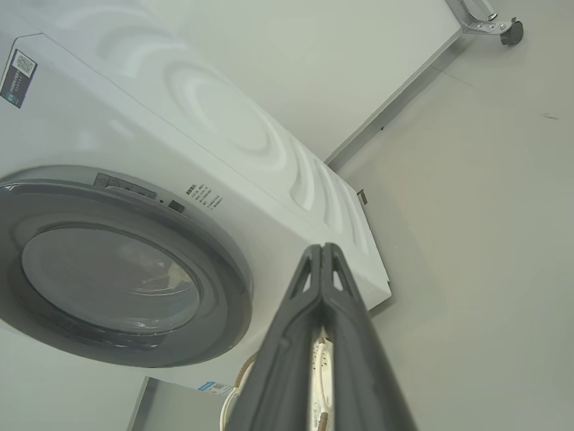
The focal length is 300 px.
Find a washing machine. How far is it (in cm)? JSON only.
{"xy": [141, 202], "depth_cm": 38.3}
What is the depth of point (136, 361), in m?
0.612
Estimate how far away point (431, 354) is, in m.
0.514
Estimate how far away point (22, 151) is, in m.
0.356
